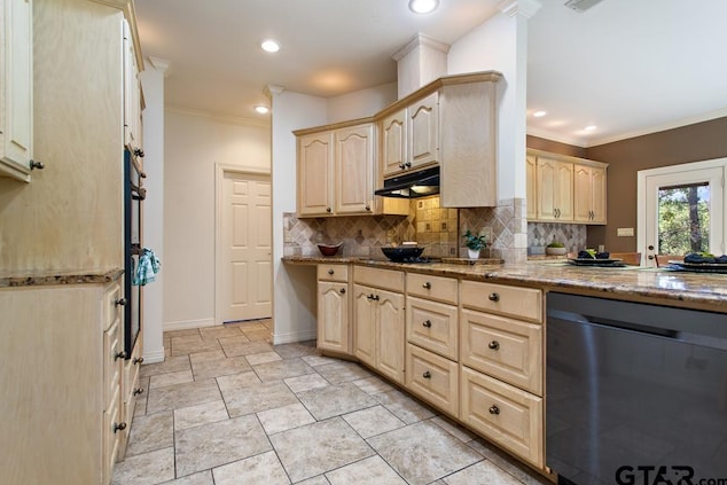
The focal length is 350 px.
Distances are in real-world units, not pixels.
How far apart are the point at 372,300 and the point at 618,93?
12.3 ft

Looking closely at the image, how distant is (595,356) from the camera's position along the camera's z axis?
1304 mm

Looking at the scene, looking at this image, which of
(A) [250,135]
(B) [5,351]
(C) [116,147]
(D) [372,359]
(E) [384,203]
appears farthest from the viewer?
(A) [250,135]

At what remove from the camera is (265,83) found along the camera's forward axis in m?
3.64

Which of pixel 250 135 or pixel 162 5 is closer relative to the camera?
pixel 162 5

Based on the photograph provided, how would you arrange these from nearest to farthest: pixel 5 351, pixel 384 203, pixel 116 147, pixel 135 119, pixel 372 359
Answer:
pixel 5 351 < pixel 116 147 < pixel 135 119 < pixel 372 359 < pixel 384 203

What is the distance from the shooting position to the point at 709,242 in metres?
4.50

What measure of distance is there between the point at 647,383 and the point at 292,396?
196 centimetres

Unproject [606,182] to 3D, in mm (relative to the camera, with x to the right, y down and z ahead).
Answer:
(3763, -926, 5486)

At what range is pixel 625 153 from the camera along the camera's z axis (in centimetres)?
533

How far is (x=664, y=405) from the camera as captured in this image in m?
1.13

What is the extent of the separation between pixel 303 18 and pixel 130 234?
77.1 inches

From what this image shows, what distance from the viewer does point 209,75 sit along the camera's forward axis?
3.45 m

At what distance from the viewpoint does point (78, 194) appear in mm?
1618

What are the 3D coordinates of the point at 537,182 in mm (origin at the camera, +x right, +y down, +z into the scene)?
(2310, -793, 4699)

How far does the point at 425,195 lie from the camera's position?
10.0ft

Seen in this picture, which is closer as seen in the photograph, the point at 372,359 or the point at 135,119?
the point at 135,119

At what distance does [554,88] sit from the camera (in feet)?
12.9

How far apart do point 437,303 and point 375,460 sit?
34.1 inches

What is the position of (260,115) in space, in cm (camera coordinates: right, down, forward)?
(-130, -161, 446)

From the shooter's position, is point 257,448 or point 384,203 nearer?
point 257,448

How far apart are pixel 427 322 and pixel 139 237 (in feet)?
6.60

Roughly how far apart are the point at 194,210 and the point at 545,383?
162 inches
